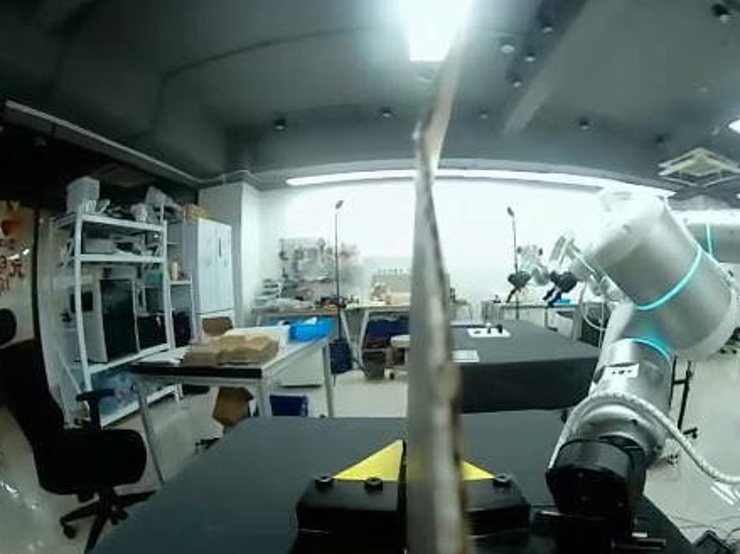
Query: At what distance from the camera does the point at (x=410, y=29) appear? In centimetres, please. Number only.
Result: 165
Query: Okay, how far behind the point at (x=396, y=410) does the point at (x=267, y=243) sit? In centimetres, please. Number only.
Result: 232
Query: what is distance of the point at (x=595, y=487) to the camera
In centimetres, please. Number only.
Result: 19
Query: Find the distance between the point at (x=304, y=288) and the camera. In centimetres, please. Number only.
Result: 485
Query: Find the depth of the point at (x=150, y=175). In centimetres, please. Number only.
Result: 381
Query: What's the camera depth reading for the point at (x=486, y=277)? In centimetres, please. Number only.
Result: 471
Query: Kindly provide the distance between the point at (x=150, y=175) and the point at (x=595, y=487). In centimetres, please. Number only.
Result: 494
